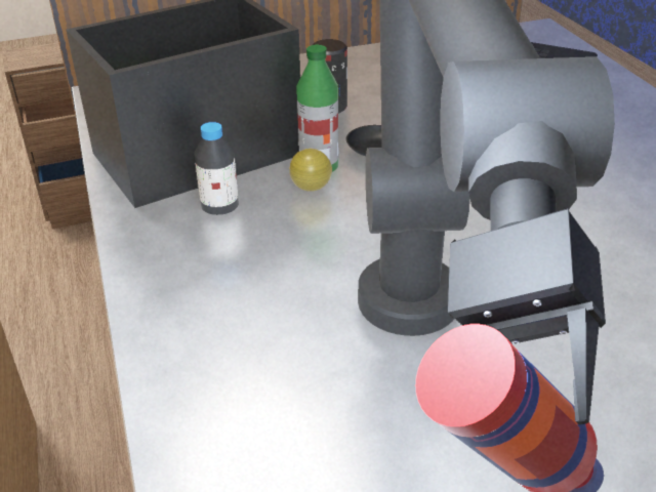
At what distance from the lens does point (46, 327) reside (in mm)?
2357

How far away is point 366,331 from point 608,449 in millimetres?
311

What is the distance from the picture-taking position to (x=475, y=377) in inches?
16.57

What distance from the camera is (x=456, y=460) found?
0.834 meters

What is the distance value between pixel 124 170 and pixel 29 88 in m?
1.500

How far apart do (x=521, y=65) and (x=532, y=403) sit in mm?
276

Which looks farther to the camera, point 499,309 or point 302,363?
point 302,363

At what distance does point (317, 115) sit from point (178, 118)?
21.0 cm

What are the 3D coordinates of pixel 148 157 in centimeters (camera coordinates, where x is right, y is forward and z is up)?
(-26.9, 119.0, 13.2)

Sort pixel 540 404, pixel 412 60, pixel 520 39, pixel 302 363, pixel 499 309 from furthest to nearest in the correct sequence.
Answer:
pixel 302 363, pixel 412 60, pixel 520 39, pixel 499 309, pixel 540 404

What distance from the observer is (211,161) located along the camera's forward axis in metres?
1.151

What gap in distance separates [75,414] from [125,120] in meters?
1.189

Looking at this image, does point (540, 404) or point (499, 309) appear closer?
point (540, 404)

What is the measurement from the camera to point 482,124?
568 millimetres

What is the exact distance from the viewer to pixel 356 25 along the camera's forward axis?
1848 millimetres

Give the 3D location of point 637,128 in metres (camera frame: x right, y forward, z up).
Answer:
(0.545, 1.404, 0.207)

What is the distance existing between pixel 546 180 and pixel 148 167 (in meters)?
0.769

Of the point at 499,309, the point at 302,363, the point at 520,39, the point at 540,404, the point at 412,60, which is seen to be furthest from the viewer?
the point at 302,363

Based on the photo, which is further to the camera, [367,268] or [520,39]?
[367,268]

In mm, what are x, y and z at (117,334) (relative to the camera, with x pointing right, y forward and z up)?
(-263, 996, -111)

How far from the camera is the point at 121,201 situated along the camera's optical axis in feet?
4.068

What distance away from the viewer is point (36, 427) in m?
2.045

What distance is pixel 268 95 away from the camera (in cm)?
124.9
